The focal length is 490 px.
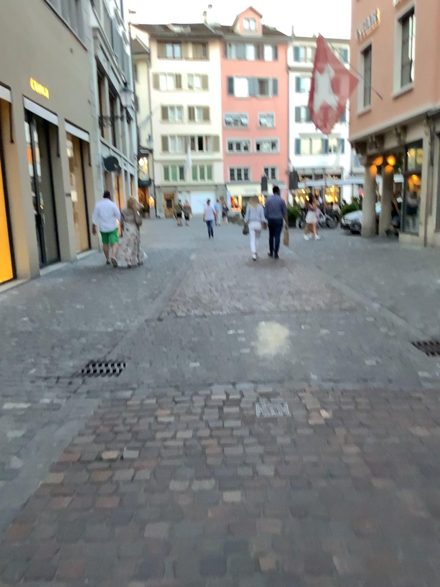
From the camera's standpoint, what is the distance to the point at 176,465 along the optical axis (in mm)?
2502

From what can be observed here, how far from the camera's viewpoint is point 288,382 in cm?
365

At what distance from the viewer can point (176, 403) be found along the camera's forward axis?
3342 mm

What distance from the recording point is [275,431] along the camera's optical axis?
285 centimetres

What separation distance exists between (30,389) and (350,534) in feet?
8.83

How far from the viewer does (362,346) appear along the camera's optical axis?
14.5 ft

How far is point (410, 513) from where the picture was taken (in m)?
2.05

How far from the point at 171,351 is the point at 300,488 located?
2459 millimetres

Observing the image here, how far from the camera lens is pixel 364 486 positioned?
2254 millimetres

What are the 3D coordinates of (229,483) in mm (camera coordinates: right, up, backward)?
(48, -934, -2314)

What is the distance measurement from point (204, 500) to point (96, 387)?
5.91ft

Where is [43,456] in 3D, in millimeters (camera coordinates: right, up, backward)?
(-977, -942, -2711)

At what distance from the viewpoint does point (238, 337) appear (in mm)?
4816

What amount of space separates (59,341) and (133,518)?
3163mm

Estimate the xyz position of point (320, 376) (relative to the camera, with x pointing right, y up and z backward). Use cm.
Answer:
(79, -69, -376)

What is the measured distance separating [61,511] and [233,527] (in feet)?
2.58

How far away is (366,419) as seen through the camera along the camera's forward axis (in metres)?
2.96
